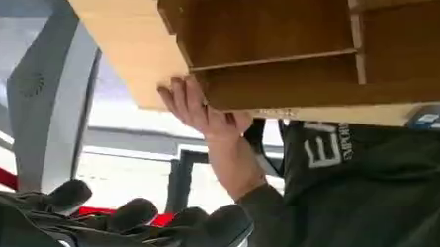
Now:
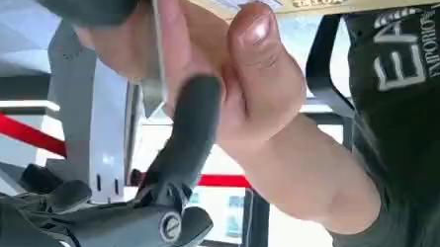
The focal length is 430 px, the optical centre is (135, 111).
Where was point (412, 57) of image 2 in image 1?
[331, 143]
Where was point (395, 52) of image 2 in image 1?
[319, 138]
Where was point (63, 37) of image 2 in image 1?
[24, 75]
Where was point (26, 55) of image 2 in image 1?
out of view
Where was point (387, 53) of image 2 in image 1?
[313, 138]
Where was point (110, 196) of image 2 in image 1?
hidden
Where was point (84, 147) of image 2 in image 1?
[36, 180]
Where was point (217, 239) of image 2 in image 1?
out of view
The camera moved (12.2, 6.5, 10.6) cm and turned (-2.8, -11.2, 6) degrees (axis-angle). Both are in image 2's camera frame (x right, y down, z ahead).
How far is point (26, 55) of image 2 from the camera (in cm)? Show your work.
In image 1: out of view, so can't triangulate
Depth by eye ~ 300.5 cm
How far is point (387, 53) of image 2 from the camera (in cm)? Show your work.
In image 1: (313, 138)
Lens distortion: small
With the camera's turn undone = (313, 138) rotated by (2.8, 11.2, -6) degrees = (422, 93)
Parallax in y = 93 - 53 = 40 px
Pixels from centre = 93 - 111 = -18 px
Depth = (focal length * move down - pixels from centre * move ahead) / parallax = (430 * 6.5 - (-18) * 10.6) / 40 = (2795 - (-190.8)) / 40 = 2985.8 / 40 = 74.6 cm
